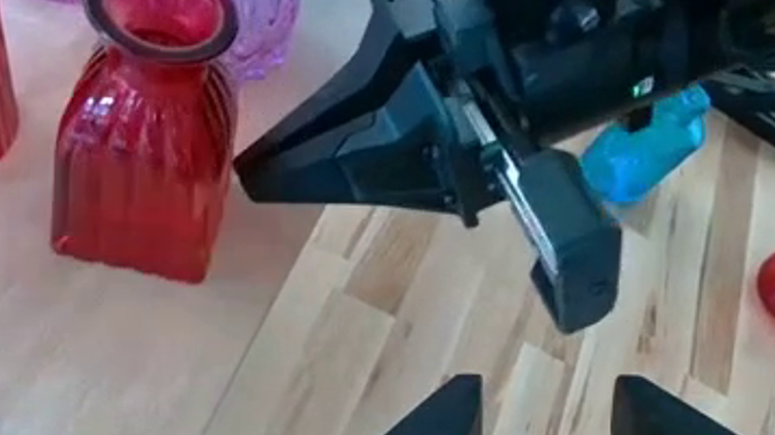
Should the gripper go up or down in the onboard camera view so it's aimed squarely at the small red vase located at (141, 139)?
Up
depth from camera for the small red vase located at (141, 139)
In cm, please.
About 20.4 cm
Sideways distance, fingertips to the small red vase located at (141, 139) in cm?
11.3 cm left
